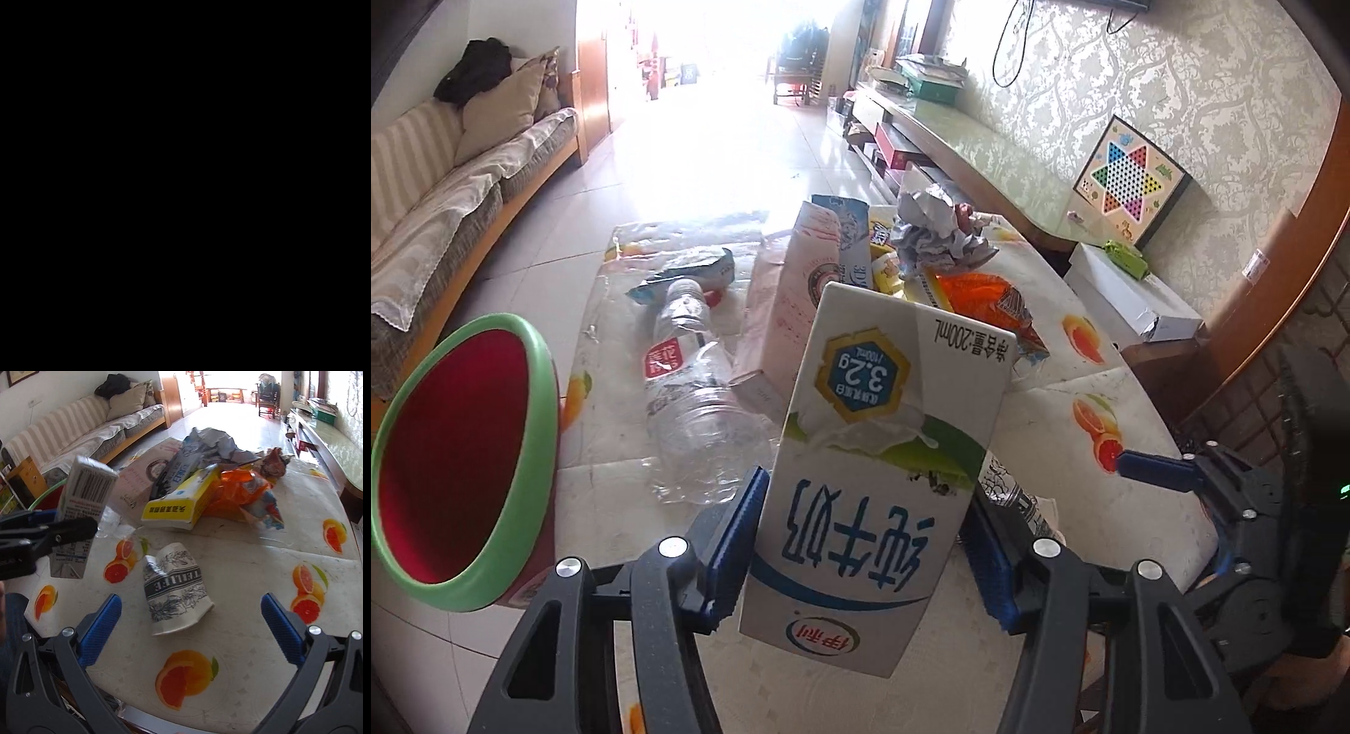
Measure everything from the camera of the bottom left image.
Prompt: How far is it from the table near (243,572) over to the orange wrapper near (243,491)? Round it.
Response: ~4 inches

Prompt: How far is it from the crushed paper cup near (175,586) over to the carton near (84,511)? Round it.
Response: ~4 inches

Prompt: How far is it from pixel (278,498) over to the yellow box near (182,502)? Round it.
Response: ~7 inches

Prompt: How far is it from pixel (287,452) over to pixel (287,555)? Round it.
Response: ~63 inches

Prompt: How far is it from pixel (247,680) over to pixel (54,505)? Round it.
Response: ~24 inches

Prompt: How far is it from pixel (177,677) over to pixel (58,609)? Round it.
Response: ~8 inches

